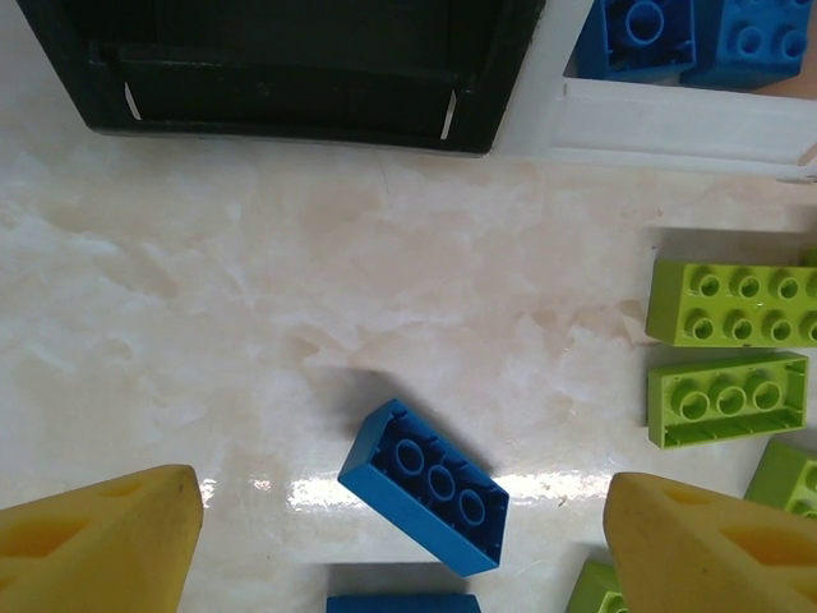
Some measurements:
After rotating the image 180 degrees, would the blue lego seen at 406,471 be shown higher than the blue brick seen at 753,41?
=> yes
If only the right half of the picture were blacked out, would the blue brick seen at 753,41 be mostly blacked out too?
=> yes
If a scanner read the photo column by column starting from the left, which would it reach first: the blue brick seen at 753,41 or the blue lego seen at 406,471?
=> the blue lego
